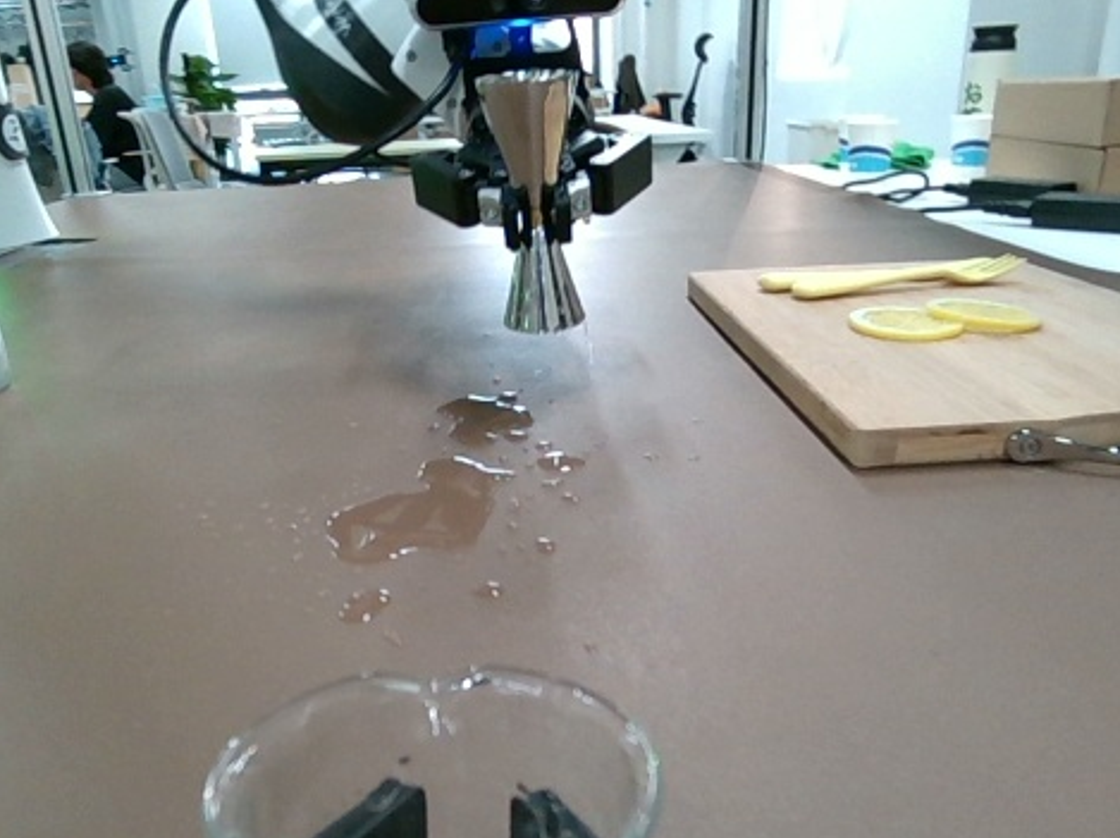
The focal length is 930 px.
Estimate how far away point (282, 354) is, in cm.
55.8
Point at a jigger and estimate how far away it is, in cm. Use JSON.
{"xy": [524, 101], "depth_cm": 41.3}
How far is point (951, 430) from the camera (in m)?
0.36
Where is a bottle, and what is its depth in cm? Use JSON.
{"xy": [992, 58], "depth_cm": 139.8}
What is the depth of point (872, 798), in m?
0.20
